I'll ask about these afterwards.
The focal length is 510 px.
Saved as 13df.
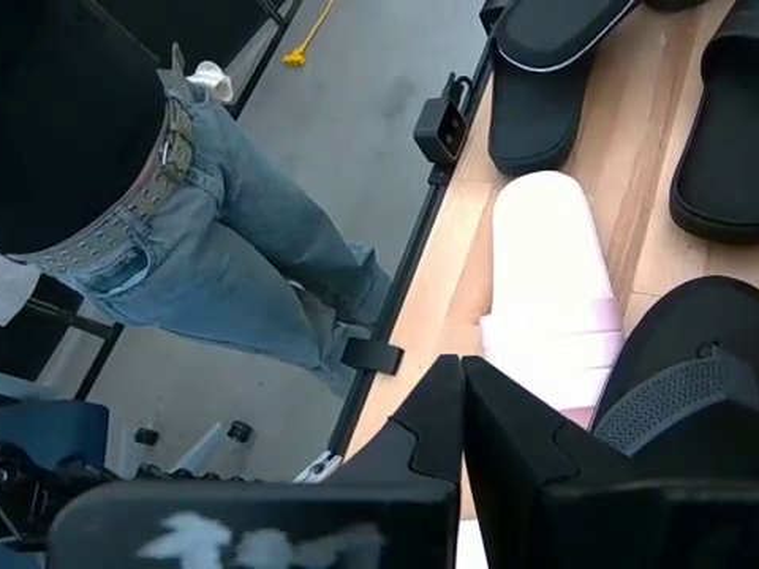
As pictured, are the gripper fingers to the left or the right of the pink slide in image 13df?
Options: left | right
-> left
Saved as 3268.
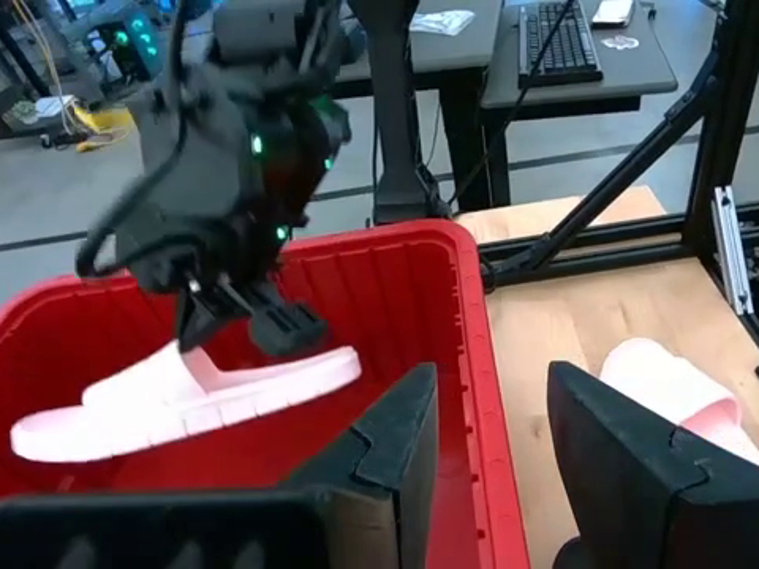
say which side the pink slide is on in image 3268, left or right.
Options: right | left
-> left
